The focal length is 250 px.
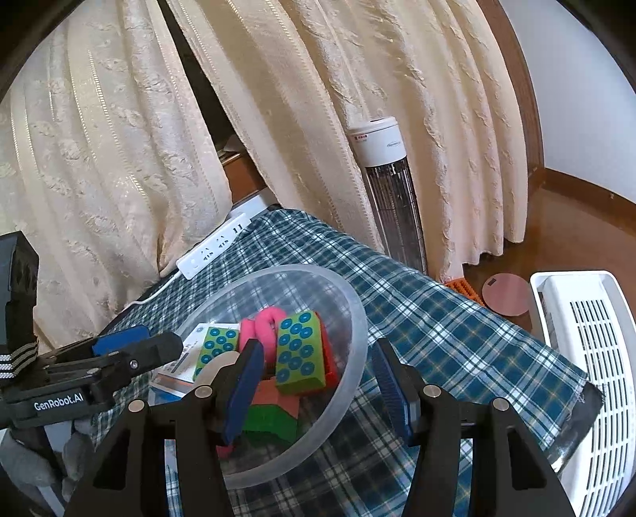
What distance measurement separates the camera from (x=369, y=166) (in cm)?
49.9

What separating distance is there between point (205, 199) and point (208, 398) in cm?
43.9

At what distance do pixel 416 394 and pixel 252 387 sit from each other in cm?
6.5

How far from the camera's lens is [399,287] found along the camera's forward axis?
0.217m

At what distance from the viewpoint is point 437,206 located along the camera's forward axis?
0.731m

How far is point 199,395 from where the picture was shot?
0.070 metres

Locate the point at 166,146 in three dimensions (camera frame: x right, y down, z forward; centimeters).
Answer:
(-27.6, -24.0, 32.9)

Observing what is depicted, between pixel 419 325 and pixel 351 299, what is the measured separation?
0.058m

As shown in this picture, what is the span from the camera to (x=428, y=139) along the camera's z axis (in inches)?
23.11

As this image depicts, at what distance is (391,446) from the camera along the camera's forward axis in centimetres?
11.9

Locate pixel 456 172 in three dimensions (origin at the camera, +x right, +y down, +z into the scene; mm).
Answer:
(505, -396, 743)

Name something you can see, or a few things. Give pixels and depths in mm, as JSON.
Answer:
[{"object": "tower heater", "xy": [392, 187], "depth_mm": 547}]

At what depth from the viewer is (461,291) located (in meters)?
0.927

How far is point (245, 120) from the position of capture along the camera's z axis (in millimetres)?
451

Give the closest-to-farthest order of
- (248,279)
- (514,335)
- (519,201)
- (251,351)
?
(251,351), (514,335), (248,279), (519,201)

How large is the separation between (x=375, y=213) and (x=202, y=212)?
38.7cm

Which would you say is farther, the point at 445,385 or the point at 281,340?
the point at 281,340

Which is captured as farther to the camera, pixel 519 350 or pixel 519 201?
pixel 519 201
